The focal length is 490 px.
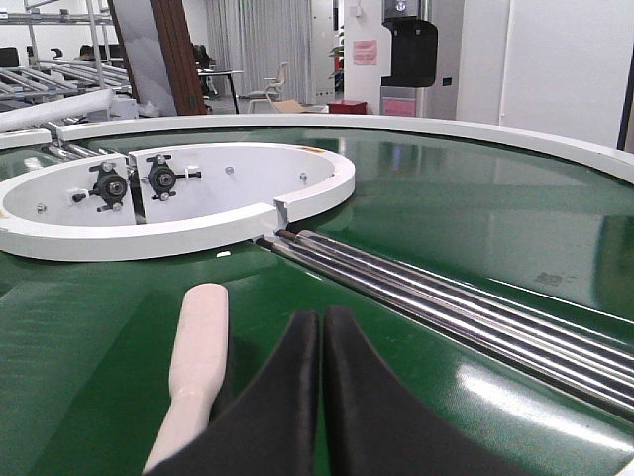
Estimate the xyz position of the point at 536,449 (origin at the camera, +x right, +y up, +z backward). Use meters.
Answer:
(0.141, -0.148, -0.317)

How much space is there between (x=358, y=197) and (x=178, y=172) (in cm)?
47.0

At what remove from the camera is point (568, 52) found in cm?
291.5

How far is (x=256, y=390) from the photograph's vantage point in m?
0.086

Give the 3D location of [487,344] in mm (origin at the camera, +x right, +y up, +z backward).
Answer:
(148, -108, -426)

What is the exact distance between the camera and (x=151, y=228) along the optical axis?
61.9 centimetres

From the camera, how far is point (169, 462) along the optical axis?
66 mm

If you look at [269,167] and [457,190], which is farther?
[269,167]

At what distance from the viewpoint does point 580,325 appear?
45.2 cm

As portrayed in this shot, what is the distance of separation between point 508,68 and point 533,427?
3.280m

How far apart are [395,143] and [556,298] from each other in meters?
0.842

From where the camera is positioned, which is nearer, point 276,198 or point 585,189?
point 276,198

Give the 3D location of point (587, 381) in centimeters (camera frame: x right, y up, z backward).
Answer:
(20.8, -12.4, -38.0)

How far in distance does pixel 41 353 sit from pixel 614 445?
452mm

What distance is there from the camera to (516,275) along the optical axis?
554 mm

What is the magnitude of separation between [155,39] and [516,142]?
1453 mm

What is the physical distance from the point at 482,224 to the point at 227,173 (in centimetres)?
64.2

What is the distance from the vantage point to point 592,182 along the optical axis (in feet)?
2.846

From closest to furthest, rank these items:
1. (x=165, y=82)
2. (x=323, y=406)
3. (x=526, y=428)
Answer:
(x=323, y=406), (x=526, y=428), (x=165, y=82)

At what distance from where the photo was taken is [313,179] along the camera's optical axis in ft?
3.397

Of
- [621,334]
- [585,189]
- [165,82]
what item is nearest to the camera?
[621,334]

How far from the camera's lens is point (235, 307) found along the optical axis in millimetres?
500

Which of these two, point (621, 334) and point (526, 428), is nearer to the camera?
point (526, 428)
